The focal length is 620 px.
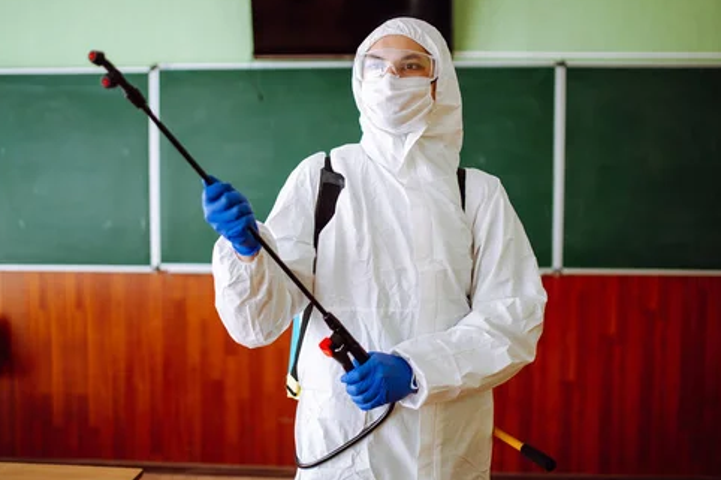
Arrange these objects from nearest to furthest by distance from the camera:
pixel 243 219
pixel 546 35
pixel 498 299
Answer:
1. pixel 243 219
2. pixel 498 299
3. pixel 546 35

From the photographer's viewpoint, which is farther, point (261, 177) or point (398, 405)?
point (261, 177)

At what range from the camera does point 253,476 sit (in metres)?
2.93

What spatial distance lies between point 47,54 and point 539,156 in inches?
91.9

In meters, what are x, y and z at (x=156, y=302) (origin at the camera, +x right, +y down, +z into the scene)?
(-0.96, 0.29, 2.92)

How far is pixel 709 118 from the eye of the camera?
2.73 metres

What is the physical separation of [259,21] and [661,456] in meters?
2.69

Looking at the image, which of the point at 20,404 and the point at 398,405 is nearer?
the point at 398,405

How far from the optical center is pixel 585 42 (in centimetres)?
273

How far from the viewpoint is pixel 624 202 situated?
2.77 m

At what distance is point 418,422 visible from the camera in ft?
3.99

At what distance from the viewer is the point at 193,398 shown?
2.95 m

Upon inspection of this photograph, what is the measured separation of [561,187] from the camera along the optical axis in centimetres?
276

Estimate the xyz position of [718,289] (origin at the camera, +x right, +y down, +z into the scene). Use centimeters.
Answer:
(161, 22, 278)

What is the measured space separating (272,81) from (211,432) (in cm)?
167

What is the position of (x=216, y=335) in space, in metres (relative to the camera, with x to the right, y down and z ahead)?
(-0.67, 0.45, 2.91)

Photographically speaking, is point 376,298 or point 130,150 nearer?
point 376,298

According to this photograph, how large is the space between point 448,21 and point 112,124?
1.60m

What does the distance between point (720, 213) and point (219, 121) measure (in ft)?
7.54

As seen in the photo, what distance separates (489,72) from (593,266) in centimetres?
99

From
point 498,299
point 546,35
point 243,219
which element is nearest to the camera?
point 243,219

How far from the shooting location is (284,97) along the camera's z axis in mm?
2810

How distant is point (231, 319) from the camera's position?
114cm
